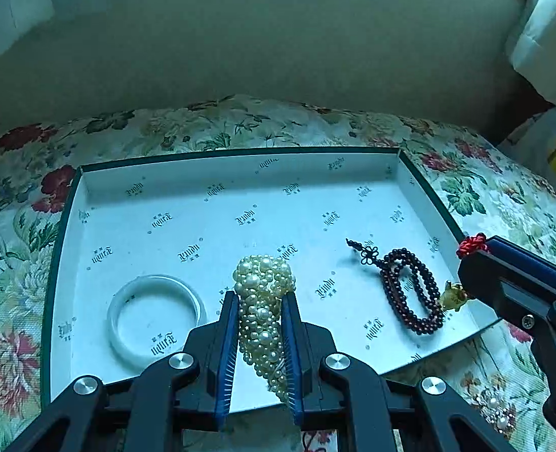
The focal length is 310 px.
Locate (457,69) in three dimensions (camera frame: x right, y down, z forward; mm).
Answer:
(384, -328, 523)

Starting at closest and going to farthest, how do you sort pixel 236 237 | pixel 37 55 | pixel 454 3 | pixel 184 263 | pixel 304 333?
pixel 304 333, pixel 184 263, pixel 236 237, pixel 37 55, pixel 454 3

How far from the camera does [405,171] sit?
0.318m

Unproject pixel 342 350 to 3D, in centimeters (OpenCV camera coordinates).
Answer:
(4.5, 8.7, 20.3)

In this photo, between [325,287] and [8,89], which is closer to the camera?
[325,287]

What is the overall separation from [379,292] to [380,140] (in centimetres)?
27.2

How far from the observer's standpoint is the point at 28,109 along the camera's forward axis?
1.176 feet

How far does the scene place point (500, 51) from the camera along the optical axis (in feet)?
1.623

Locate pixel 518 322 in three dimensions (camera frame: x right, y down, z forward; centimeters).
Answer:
(8.4, 3.3, 8.1)

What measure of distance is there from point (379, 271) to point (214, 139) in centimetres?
22.6

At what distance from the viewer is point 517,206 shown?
365 mm

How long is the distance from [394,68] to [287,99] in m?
0.216

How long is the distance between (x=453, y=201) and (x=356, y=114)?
0.219m

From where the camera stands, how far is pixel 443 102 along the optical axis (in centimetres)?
58.1

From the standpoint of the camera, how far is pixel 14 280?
0.188 meters

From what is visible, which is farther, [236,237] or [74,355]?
[236,237]

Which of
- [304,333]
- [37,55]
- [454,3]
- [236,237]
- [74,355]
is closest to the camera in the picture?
[304,333]

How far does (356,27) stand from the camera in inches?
16.97

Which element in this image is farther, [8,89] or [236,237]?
[8,89]

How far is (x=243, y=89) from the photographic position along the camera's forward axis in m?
0.472

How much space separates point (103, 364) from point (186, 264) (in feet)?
0.321

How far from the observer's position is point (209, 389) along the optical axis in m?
0.070

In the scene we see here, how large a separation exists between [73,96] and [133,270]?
0.353 meters
